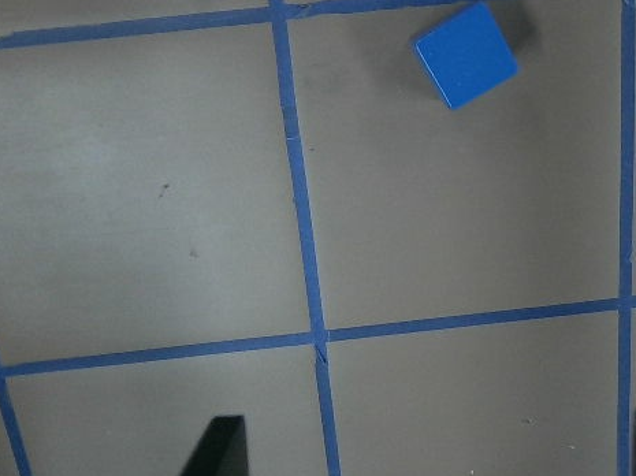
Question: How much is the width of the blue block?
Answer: 0.049 metres

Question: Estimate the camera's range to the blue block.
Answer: 0.389 metres

